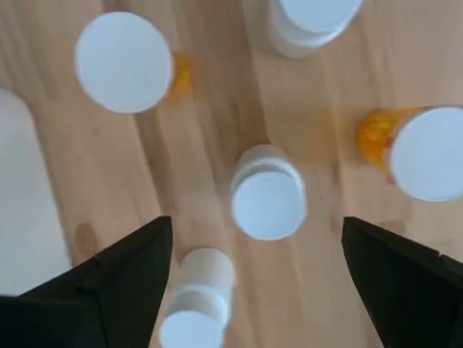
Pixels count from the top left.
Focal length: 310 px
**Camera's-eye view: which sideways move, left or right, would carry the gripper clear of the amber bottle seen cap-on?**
Right

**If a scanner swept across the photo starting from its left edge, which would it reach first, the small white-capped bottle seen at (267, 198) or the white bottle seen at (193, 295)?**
The white bottle

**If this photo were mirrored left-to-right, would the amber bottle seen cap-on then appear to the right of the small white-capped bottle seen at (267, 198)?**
Yes

